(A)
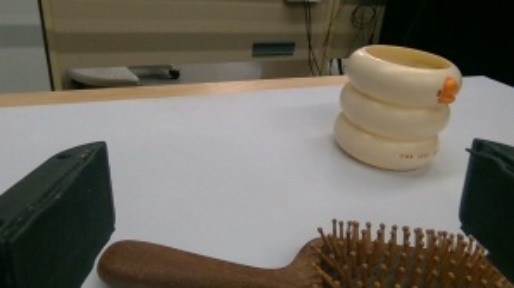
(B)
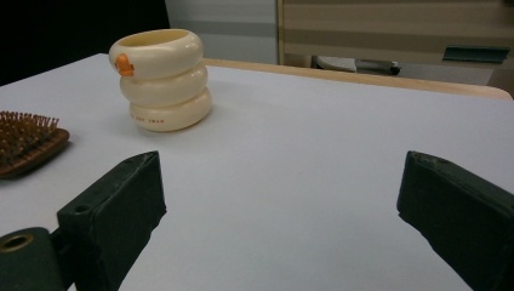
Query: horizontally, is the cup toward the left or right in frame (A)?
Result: right
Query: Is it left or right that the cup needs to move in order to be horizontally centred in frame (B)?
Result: right
